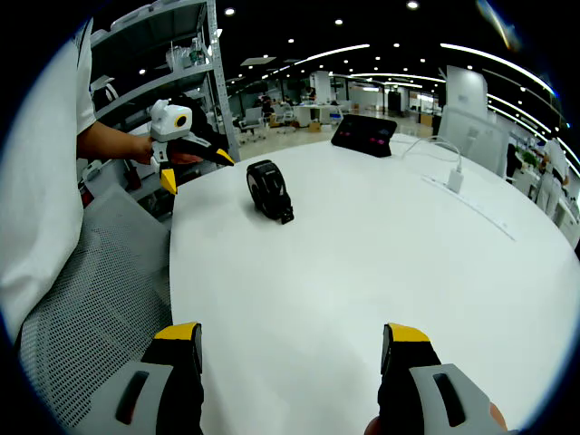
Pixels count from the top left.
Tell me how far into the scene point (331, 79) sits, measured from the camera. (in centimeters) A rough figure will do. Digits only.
447
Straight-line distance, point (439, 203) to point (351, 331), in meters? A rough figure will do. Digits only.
0.32
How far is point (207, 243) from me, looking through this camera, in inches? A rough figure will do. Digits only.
12
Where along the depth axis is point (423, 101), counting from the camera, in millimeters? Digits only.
3381
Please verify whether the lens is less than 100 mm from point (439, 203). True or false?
false
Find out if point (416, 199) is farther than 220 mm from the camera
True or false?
true
